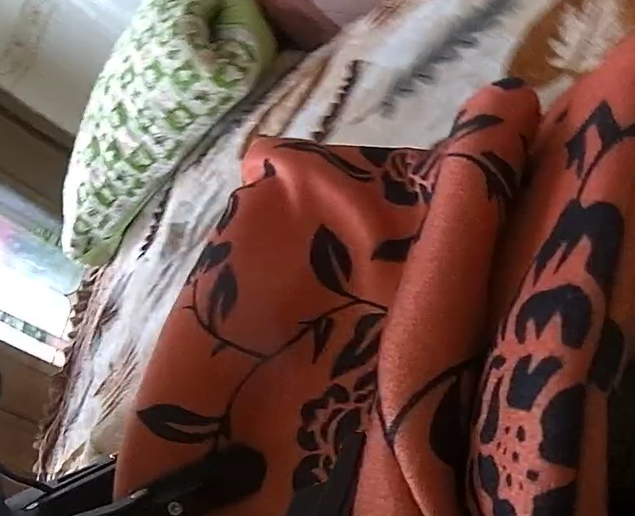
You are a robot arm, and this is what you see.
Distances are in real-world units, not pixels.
Between the spot at column 416, row 82 and the spot at column 463, row 437, what's the distance? Answer: Approximately 0.33 m.
what is distance between the spot at column 413, row 21 and the spot at column 358, row 75 Answer: Approximately 0.08 m.
Checking: how far is the spot at column 463, row 437 from my camera right now? Answer: Approximately 0.09 m.
